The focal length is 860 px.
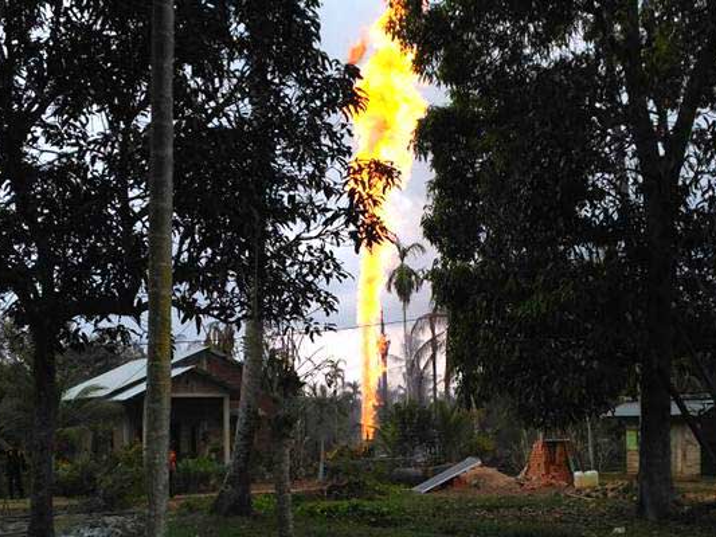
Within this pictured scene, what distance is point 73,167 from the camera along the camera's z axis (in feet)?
30.8

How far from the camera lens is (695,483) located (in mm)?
27409

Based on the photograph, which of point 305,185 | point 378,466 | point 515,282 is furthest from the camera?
point 378,466

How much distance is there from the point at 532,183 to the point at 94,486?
17.5 metres

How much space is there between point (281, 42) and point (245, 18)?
1.66 feet

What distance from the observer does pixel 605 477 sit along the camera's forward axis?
101 feet

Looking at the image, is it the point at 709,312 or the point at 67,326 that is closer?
the point at 67,326

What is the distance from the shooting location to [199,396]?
104ft

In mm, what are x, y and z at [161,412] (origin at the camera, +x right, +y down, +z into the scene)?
(-1469, 1081, 6425)

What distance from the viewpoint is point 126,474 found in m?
20.3

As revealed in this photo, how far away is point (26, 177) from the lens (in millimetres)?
9127

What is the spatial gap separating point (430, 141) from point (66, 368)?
1438cm

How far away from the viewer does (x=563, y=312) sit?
13.1m

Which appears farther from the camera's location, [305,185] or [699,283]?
[699,283]

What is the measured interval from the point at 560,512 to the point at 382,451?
1824cm

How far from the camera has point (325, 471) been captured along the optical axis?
98.8ft

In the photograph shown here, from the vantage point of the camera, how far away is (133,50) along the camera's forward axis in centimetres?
943

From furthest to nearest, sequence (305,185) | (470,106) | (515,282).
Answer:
1. (470,106)
2. (515,282)
3. (305,185)

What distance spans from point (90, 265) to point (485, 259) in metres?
7.25

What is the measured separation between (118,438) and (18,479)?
771cm

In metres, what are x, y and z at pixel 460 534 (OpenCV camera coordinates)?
(1.71, 4.47, 14.33)

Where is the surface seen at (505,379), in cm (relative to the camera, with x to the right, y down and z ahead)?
(243, 182, 1408)
